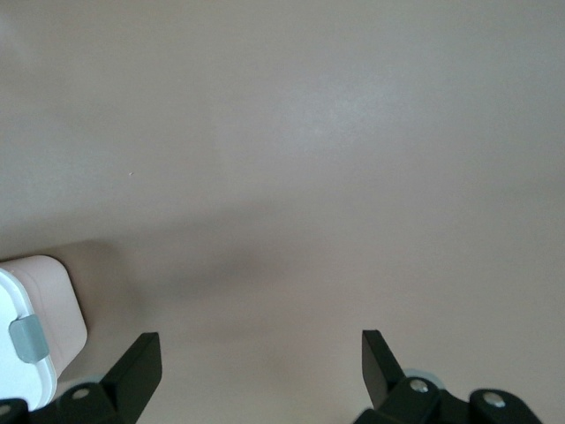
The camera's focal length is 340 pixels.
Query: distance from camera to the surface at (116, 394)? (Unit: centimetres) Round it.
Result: It's roughly 12 centimetres from the lens.
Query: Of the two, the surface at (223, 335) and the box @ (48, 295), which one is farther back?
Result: The surface at (223, 335) is further.
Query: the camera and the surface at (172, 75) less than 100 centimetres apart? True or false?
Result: True
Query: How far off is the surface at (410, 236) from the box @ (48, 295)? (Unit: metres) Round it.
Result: Best guess: 0.60 metres.
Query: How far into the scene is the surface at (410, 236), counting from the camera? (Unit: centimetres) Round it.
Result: Depth: 60 centimetres.
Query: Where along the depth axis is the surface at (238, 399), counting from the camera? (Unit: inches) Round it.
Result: Its depth is about 26 inches.
